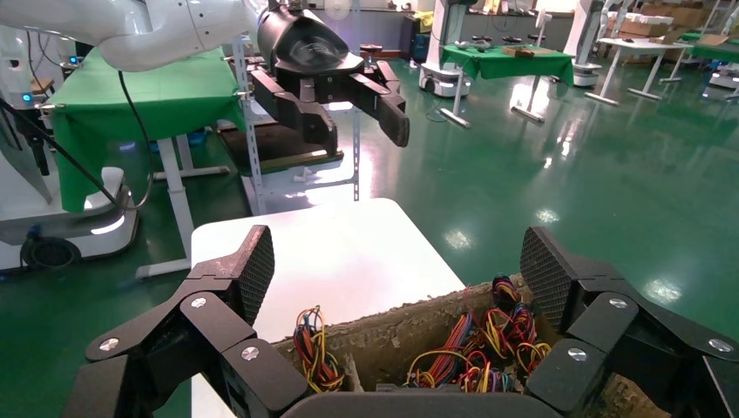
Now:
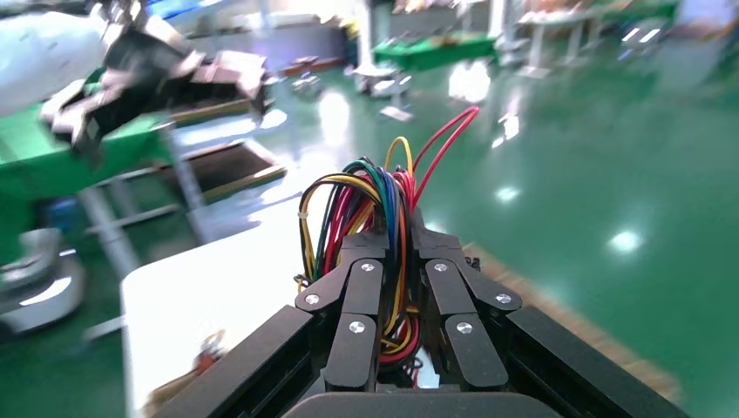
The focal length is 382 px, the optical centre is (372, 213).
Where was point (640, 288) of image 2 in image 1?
hidden
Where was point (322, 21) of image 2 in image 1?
[398, 9]
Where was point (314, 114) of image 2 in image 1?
hidden
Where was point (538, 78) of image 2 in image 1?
[605, 105]
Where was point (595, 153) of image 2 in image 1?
[653, 194]
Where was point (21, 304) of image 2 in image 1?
[86, 232]
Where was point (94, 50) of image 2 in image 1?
[235, 26]
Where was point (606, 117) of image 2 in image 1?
[671, 158]
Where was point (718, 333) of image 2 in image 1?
out of view
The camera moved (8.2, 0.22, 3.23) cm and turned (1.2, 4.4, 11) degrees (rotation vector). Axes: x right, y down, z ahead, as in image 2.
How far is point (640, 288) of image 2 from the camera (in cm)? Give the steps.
In image 1: hidden, so can't triangulate
Depth by eye ≈ 169.8 cm
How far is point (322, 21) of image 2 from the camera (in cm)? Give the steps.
In image 1: (398, 9)
Lens distortion: small
Corrected for the turn = (398, 9) rotated by (-1.2, -4.4, -11) degrees = (330, 20)
Parallax in x = 330 - 322 = 8 px, too small to triangulate
Depth by eye ≈ 545.1 cm
